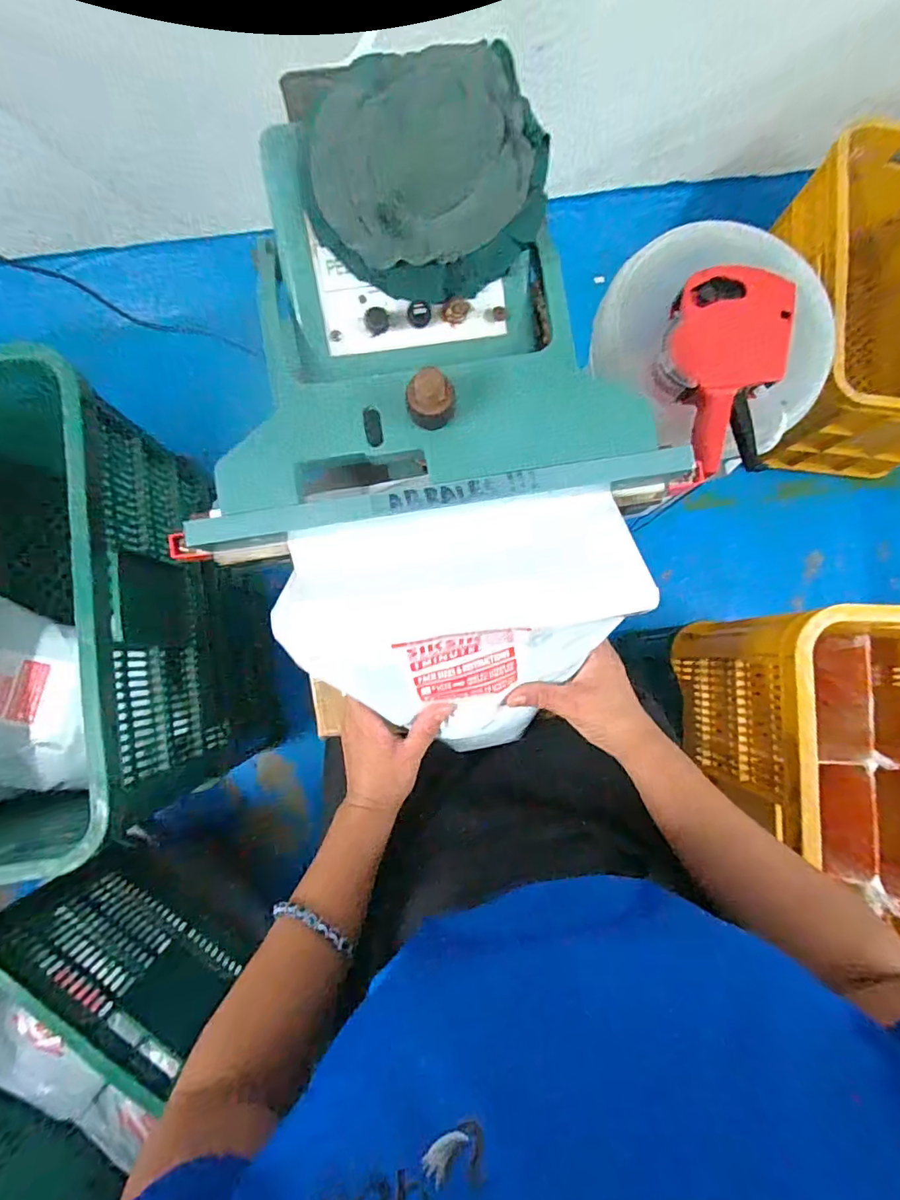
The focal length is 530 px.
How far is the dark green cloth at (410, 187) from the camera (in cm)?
35.4
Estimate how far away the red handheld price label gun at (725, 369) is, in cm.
55.4
